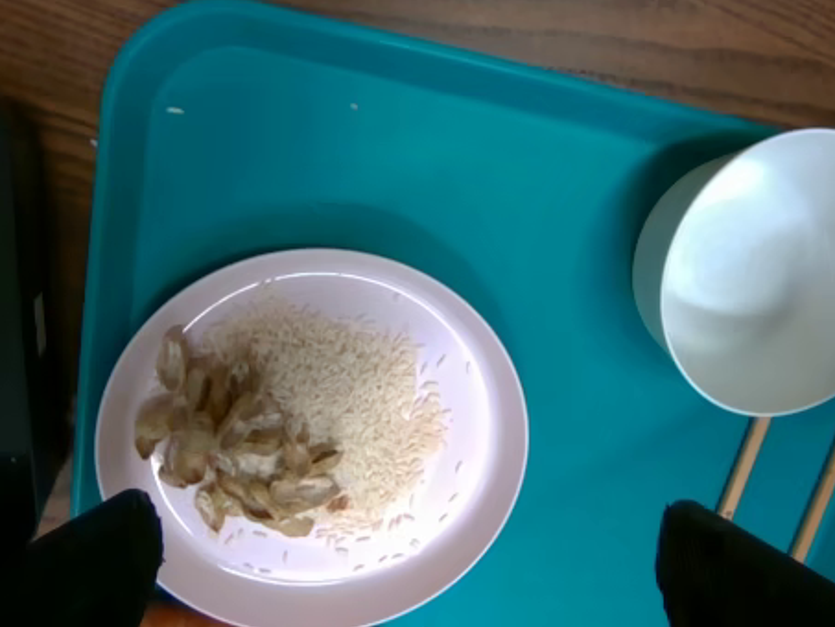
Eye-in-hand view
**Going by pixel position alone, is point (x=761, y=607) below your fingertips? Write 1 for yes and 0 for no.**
1.

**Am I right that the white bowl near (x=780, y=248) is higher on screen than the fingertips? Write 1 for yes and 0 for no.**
1.

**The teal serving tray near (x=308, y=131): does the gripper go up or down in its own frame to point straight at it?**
The gripper should go up.

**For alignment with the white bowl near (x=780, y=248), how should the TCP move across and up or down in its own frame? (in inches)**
It's 6.9 inches right and 1.0 inches down.

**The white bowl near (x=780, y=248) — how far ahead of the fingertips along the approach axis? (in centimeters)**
Approximately 19.8 centimeters.

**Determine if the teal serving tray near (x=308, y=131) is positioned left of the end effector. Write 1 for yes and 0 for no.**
1

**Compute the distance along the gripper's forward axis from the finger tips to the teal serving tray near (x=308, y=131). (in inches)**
7.1 inches along the approach axis.

